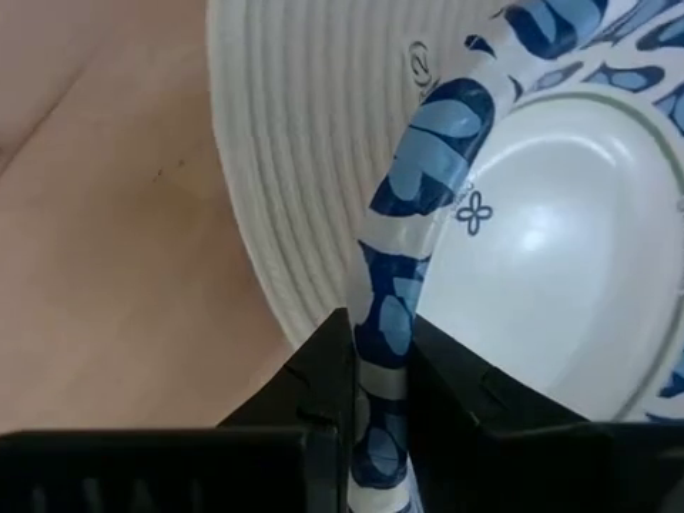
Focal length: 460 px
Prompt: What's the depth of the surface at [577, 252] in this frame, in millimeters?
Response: About 163 mm from the camera.

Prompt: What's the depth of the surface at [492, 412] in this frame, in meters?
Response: The depth is 0.06 m.

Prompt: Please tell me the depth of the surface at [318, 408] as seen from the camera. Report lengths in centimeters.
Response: The depth is 6 cm.

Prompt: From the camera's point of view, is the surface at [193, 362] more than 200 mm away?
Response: No

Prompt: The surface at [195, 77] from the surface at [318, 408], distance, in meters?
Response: It comes to 0.09 m.

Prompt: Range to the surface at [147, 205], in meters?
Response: Depth: 0.12 m.

